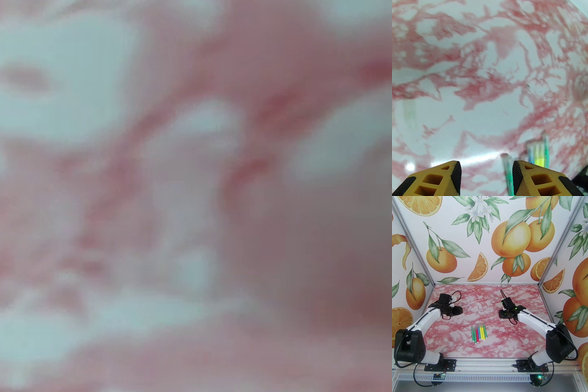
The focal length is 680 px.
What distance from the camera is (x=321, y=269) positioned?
0.18 meters

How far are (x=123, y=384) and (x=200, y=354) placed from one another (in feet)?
0.08

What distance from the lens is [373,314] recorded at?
0.570ft

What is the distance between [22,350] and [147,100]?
0.271 ft

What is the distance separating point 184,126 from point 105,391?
3.09 inches

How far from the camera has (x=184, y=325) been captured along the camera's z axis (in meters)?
0.18

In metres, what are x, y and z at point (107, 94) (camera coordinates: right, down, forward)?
(-0.027, -0.030, 0.199)

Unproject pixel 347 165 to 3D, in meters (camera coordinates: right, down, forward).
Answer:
(0.041, -0.009, 0.180)

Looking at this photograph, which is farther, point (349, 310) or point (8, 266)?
point (8, 266)

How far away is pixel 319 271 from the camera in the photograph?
0.18m

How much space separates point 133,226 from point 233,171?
0.03 meters

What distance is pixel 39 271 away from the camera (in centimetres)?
19.7

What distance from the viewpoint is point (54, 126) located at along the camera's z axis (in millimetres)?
202

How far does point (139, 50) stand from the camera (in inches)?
7.81

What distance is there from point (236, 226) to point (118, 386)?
5.7 centimetres

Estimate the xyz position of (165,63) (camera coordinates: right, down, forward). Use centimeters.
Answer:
(-1.0, -3.9, 19.6)

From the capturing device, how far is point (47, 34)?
0.21 m

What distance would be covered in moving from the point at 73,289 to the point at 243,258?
0.166 ft

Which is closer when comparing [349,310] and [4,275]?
[349,310]

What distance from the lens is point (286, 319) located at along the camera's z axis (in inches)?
7.05
